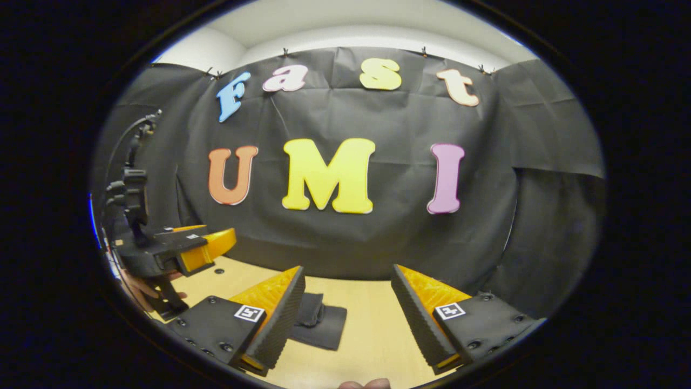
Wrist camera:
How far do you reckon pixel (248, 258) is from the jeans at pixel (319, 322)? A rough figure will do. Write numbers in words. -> Five hundred twenty millimetres
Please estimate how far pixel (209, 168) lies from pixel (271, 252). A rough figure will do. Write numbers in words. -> Five hundred thirty-six millimetres
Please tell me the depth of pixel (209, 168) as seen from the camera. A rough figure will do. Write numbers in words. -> Six hundred twelve millimetres
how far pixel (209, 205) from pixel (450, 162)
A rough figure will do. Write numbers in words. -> One thousand one hundred four millimetres
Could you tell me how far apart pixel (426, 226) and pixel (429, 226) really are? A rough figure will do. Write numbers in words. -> Thirteen millimetres
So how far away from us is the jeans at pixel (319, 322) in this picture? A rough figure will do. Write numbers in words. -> Three hundred ninety-one millimetres
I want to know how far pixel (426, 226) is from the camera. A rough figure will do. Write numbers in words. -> Six hundred thirty-six millimetres
